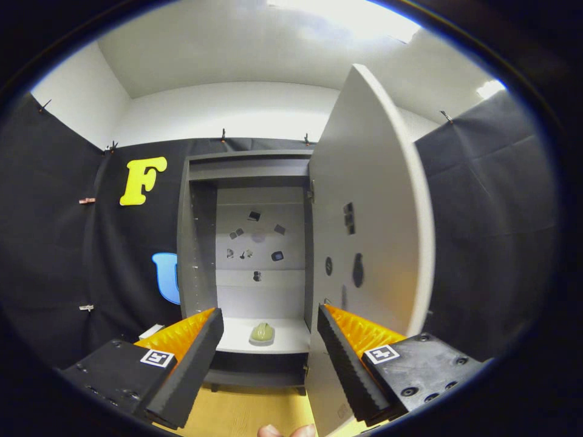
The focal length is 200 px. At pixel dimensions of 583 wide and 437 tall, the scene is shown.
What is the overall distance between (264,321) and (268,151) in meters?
0.685

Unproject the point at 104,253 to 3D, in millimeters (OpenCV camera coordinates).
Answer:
(-993, 204, 692)

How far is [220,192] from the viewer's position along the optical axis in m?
0.807

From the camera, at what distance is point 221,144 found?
0.979 m

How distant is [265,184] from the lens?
0.747m

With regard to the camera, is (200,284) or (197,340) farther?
(200,284)

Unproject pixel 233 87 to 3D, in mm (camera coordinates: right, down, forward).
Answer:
(-432, -1246, 1234)

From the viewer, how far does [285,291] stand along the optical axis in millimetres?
735

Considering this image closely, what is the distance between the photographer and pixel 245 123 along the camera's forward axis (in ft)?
3.769

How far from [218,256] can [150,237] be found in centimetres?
40.5

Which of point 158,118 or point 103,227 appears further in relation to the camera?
point 158,118

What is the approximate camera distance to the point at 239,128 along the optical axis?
3.705ft

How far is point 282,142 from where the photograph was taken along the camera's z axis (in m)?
1.085

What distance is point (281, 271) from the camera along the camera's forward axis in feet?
2.467

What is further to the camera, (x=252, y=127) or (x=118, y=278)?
(x=252, y=127)

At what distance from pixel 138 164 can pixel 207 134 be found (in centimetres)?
48.4

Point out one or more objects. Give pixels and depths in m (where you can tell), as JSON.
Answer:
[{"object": "black cloth wall", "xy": [60, 243]}, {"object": "grey cabinet", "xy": [248, 261], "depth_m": 0.753}]

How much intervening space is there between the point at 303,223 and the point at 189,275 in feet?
1.623
